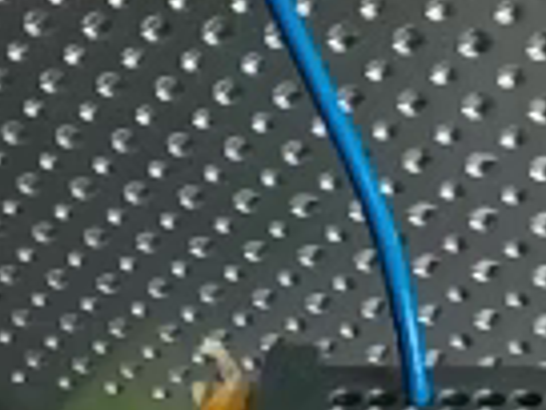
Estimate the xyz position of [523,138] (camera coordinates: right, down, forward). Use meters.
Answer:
(0.075, -0.020, 0.356)

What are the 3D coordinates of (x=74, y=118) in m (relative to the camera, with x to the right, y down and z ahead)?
(-0.064, -0.028, 0.410)

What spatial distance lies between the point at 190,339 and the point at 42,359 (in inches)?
2.70

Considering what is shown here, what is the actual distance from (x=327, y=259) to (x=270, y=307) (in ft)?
0.109

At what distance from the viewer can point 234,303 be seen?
431 mm

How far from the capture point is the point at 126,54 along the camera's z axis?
1.279 feet

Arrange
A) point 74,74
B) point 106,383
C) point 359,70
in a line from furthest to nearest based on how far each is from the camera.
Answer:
point 106,383, point 74,74, point 359,70

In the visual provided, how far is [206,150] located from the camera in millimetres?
398

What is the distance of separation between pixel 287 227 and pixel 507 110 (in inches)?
3.56

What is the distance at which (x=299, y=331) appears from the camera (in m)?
0.428

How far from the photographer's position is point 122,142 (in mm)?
411

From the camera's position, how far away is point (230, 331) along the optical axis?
43.9 cm

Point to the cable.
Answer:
[315,82]

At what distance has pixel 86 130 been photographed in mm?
411

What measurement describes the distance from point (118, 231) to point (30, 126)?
46mm

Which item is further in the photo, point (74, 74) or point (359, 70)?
point (74, 74)

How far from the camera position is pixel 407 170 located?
1.232 feet

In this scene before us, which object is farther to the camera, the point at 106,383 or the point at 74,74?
the point at 106,383
